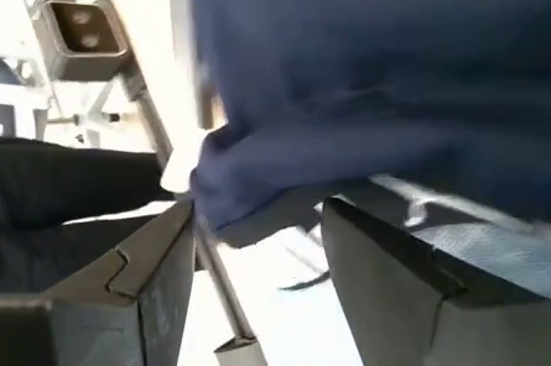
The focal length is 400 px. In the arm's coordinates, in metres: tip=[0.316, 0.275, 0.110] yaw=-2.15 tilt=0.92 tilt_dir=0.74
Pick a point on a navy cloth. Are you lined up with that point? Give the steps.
Navy cloth: pixel (405, 37)
Where the gripper would land if it went straight down: (270, 210)
Gap right in the picture ~ 0.042 m
Gap up in the picture ~ 0.043 m
Picture right, in the arm's axes = (cos(yaw), sin(yaw)) = (cos(-2.15), sin(-2.15)) = (-0.547, -0.837)
Picture up, in the arm's axes = (-sin(yaw), cos(yaw)) = (0.837, -0.547)
Move = gap right * picture right + gap up * picture up = 0.042 * (-0.547, -0.837) + 0.043 * (0.837, -0.547) = (0.013, -0.059) m
Target = tip + move = (0.316, 0.275) + (0.013, -0.059) = (0.329, 0.216) m
Distance to move = sqrt(0.013**2 + (-0.059)**2) = 0.060 m
Lined up (within 0.02 m)? 0.060 >= 0.02, so no
